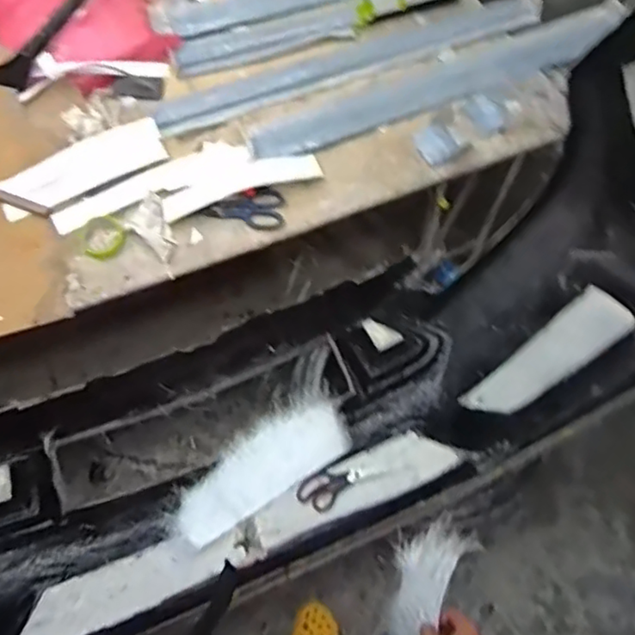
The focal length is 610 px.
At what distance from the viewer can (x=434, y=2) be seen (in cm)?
156.0

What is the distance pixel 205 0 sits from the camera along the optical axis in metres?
1.60

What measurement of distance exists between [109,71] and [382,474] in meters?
1.11

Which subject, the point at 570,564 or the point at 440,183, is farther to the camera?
the point at 570,564

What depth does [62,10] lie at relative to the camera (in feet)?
4.93

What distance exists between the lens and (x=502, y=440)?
125.8 cm

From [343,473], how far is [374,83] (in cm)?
91.1

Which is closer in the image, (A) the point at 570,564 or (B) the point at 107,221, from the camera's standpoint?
(B) the point at 107,221

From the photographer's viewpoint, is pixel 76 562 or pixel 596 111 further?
pixel 76 562

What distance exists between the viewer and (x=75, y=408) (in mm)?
1356

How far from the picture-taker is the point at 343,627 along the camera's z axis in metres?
1.47

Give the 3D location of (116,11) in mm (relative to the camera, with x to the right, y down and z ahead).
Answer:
(-504, -768, 1538)

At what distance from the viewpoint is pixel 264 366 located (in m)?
1.48

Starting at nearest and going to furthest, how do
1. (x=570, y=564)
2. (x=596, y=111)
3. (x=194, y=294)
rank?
(x=596, y=111) → (x=570, y=564) → (x=194, y=294)

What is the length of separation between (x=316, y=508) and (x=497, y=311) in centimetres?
56.1

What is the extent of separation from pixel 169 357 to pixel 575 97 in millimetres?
994

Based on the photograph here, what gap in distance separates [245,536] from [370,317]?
0.56m

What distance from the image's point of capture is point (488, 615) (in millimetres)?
1450

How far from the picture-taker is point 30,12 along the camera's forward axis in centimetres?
153.9

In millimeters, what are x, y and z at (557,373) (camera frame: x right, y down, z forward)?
(459, 108, 1169)

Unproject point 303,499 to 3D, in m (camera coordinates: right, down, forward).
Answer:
(-0.029, 0.371, 1.247)

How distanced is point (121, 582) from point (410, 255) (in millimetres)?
919

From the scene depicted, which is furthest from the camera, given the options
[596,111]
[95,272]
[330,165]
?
[330,165]
